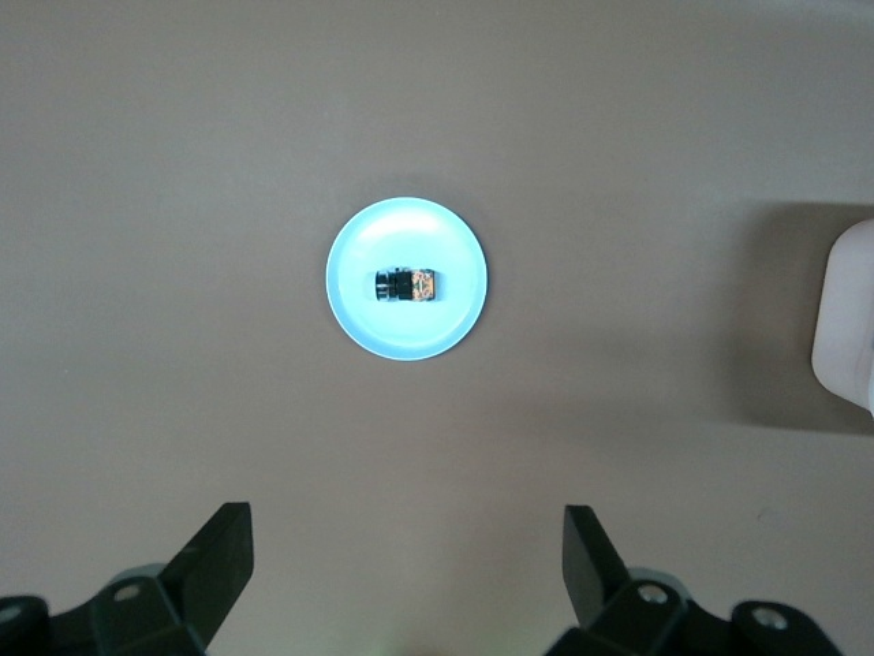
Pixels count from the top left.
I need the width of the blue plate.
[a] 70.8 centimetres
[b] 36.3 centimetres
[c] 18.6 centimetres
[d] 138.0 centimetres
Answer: [c] 18.6 centimetres
